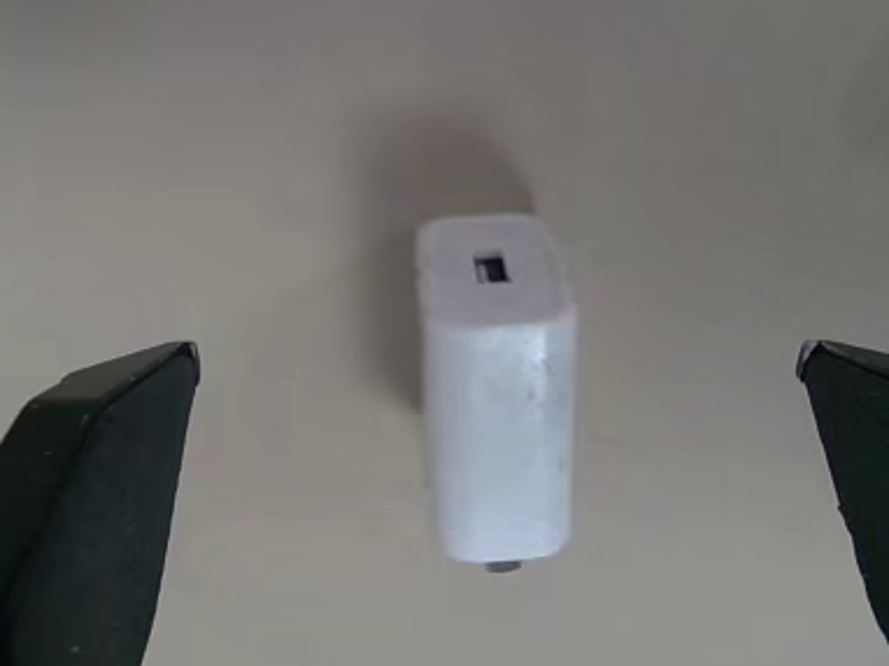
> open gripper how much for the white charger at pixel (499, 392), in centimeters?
2.2
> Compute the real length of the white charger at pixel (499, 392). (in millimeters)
55
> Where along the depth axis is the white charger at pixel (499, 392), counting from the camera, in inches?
5.1
